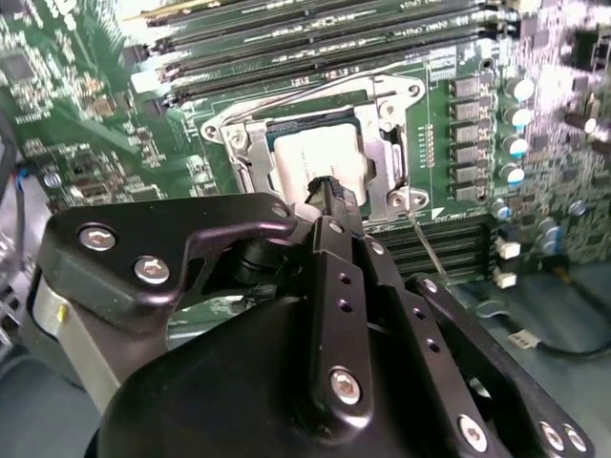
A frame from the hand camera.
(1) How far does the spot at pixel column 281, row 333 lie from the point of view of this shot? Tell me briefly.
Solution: Approximately 8.0 centimeters.
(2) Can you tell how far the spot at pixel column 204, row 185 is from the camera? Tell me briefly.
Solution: 19.4 centimeters.
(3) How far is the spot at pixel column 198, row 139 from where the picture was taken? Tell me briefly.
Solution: Close to 18.2 centimeters.
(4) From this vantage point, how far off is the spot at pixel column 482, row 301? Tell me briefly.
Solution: Estimated at 21.7 centimeters.
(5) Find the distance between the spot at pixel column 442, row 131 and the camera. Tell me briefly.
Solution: Close to 17.9 centimeters.
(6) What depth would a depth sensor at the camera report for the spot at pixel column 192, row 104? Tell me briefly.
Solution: 17.2 centimeters, roughly.
